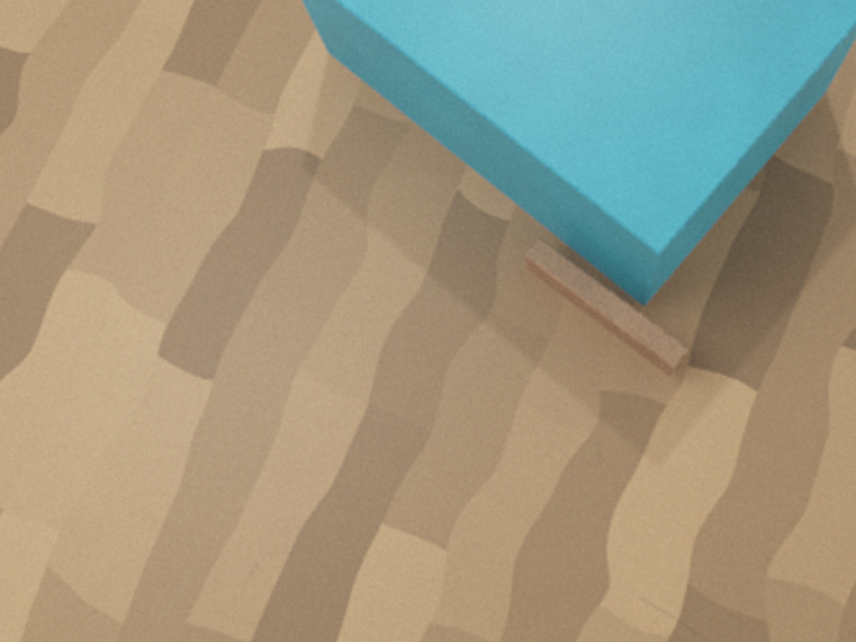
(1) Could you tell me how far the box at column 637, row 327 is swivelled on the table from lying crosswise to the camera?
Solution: 40°
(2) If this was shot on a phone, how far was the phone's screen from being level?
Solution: 14°
